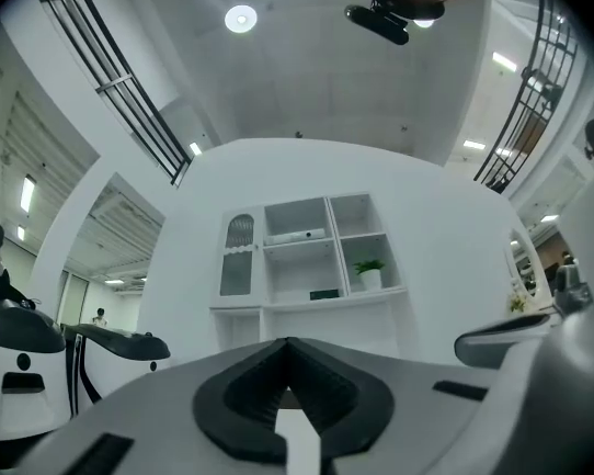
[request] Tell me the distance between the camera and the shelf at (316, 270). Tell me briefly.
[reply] Depth: 101 cm.
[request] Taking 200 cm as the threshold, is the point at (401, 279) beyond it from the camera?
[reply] no
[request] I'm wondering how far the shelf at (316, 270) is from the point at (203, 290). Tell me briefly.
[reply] Around 80 cm, point to point.
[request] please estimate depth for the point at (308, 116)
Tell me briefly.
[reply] Roughly 329 cm from the viewpoint.
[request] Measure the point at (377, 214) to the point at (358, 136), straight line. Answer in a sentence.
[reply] I'd say 377 cm.
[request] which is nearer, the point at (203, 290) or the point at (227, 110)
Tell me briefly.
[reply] The point at (203, 290), I think.
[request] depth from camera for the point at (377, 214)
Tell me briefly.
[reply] Somewhere near 90 cm.
